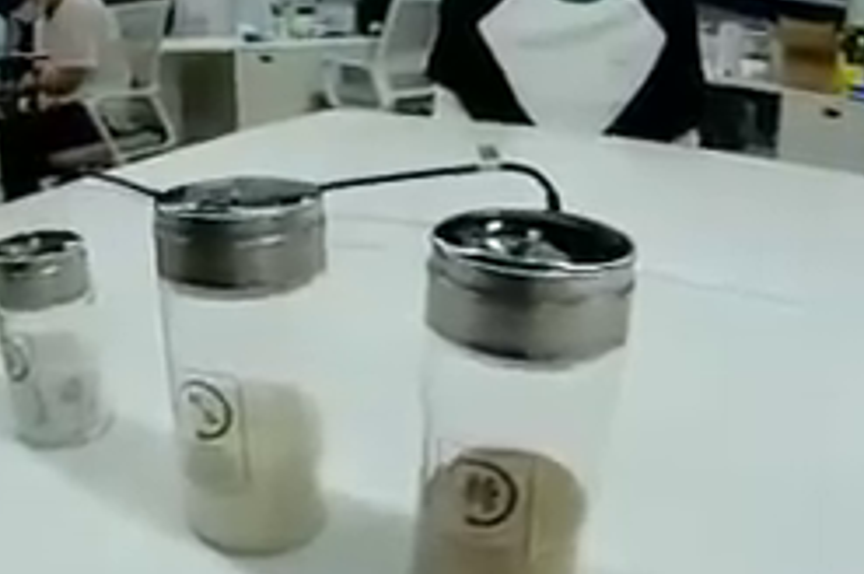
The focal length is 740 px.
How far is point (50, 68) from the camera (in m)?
2.224
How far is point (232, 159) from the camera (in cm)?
88.7
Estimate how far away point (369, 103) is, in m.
3.421
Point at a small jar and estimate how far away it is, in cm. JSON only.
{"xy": [526, 285], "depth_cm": 16.2}
